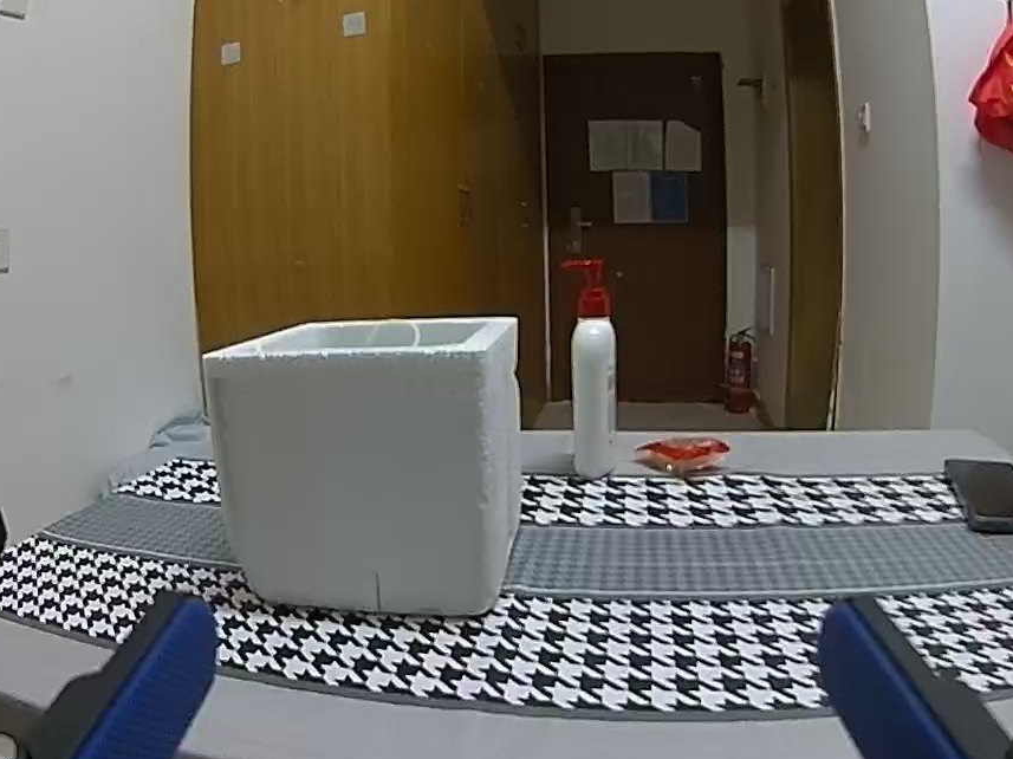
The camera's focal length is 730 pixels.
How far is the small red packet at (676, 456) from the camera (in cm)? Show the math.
Physical size: about 8.5 cm
Edge pixels: (638, 456), (725, 456)
Size in pixels = 725 - 638 = 87 px
Distance = focal length * physical size / size in pixels = 730 * 8.5 / 87 = 71.3 cm
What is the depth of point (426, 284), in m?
1.97
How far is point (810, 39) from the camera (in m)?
2.52
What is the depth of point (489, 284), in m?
2.76
